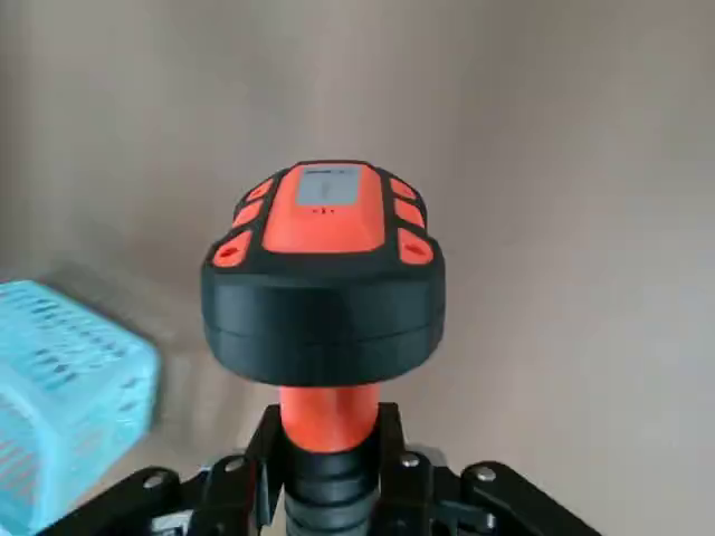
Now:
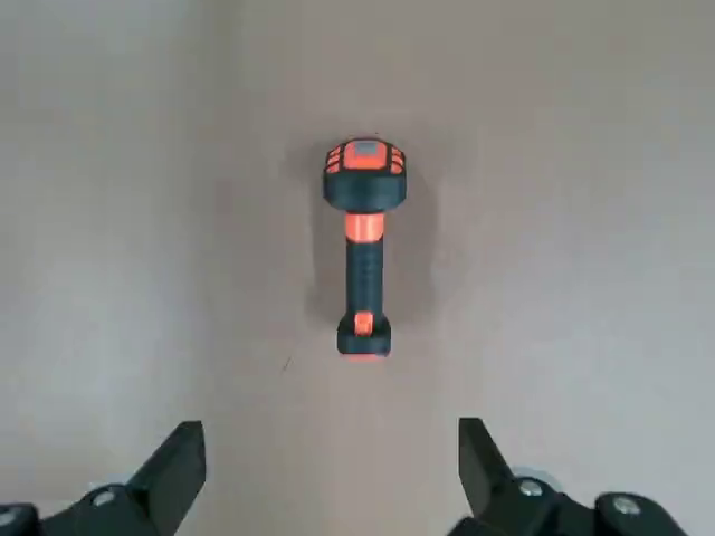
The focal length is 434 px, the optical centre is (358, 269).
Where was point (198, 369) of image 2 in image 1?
hidden
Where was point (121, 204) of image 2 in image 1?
[373, 21]
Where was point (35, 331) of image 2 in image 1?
[252, 140]
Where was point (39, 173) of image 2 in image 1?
out of view
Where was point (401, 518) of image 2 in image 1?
[551, 433]
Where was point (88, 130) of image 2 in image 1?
out of view
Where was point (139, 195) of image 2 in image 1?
[395, 14]
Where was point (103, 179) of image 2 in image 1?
out of view
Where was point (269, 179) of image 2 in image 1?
[556, 24]
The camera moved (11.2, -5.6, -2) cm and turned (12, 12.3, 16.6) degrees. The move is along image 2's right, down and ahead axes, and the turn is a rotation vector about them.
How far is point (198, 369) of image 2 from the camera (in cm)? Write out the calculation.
Match in image 1: hidden, so can't triangulate
Depth ≈ 44.7 cm
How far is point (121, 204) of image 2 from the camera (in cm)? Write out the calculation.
Match in image 1: (373, 21)
Lens distortion: small
With the camera's turn undone = (373, 21) rotated by (-12, -12.3, -16.6) degrees = (227, 142)
Parallax in x = 227 - 121 = 106 px
Pixels from centre = 227 - 358 = -131 px
Depth = (focal length · move right - pixels from centre · move ahead) / parallax = (434 · 11.2 - (-131) · (-2)) / 106 = (4860.8 - 262) / 106 = 4598.8 / 106 = 43.4 cm
